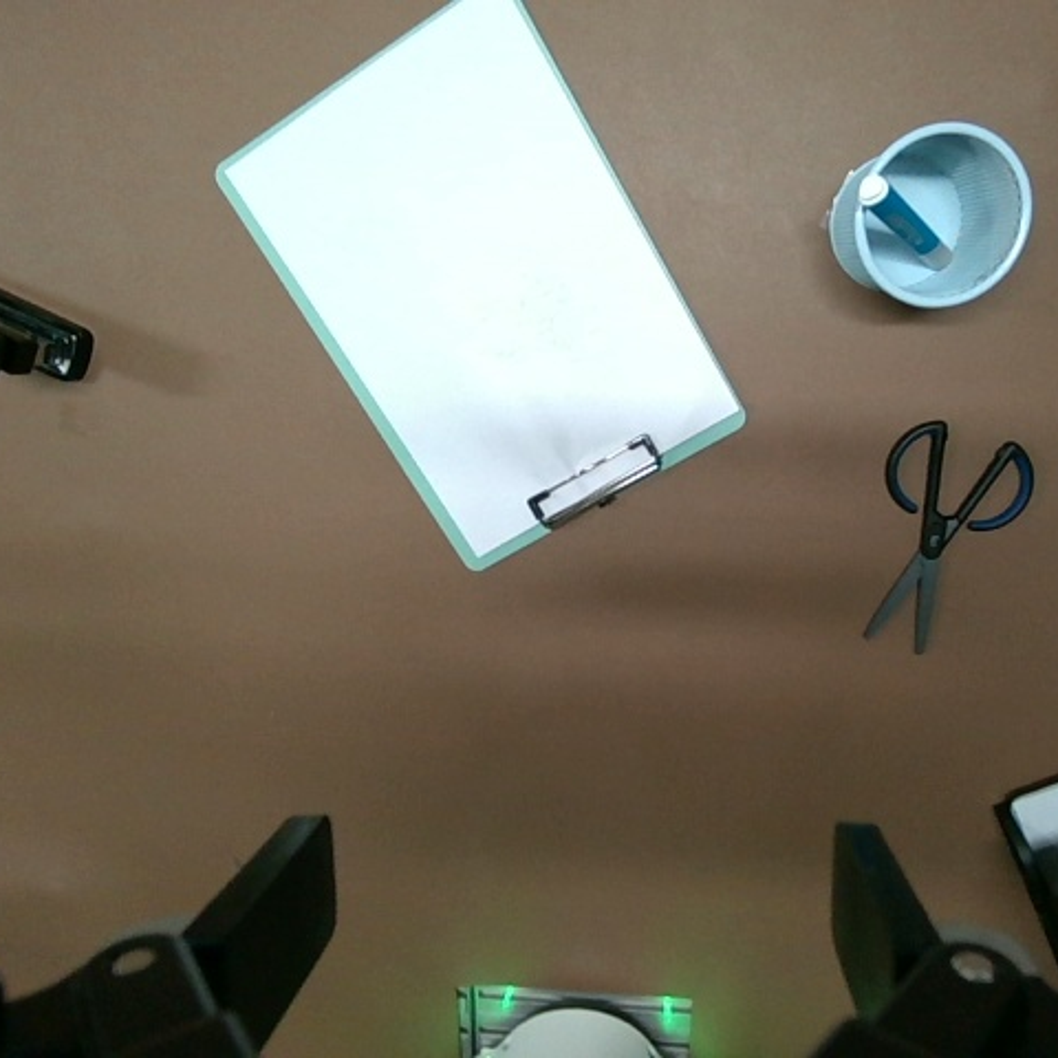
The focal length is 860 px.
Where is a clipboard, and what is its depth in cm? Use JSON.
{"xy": [437, 208], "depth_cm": 53.9}
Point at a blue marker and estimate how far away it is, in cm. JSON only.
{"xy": [878, 197], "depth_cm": 41.8}
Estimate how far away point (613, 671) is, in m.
0.62
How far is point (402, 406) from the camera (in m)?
0.57
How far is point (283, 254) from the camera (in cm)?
55.2
